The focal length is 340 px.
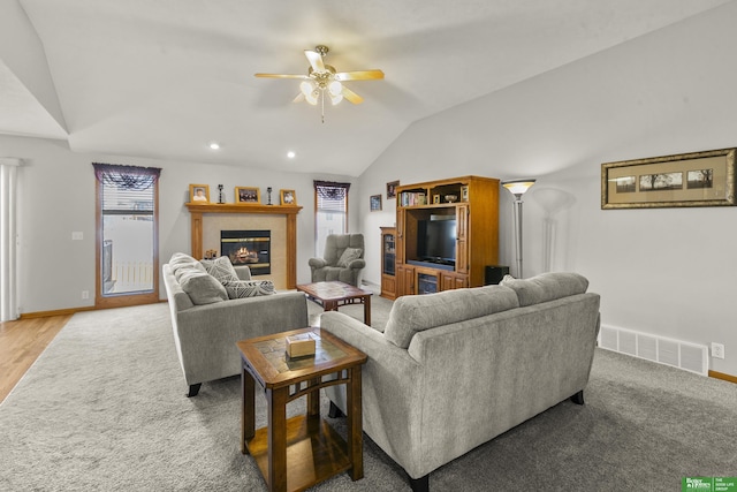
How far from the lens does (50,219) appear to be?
4863mm

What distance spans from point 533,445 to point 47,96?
5.44m

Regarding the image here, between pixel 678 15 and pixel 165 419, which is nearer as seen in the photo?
pixel 165 419

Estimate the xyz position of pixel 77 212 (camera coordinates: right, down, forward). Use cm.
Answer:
(-432, -50, 504)

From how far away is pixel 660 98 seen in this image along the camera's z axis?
3.16 meters

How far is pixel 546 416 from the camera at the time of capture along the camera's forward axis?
226 centimetres

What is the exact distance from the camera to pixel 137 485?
167 cm

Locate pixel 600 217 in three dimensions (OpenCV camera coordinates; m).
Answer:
(2.48, -0.31, 3.62)

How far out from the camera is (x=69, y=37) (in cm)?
318

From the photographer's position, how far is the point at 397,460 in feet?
5.35

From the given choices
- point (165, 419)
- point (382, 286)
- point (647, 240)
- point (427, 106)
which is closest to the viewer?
point (165, 419)

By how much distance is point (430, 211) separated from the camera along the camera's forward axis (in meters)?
5.58

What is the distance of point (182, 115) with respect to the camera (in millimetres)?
4703

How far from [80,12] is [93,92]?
1369 millimetres

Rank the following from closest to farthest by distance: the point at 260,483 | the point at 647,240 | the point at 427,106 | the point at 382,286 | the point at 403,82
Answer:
the point at 260,483 → the point at 647,240 → the point at 403,82 → the point at 427,106 → the point at 382,286

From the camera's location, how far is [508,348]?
1.80 metres

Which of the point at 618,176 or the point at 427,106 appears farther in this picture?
the point at 427,106

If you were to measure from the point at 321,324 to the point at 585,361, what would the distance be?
1.82 metres

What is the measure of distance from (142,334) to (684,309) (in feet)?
18.5

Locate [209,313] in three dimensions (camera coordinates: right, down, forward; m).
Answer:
(-1.19, 0.51, 2.54)

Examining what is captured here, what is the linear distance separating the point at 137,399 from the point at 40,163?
14.2 feet

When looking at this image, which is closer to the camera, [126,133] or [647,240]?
[647,240]

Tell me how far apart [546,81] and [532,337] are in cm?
346
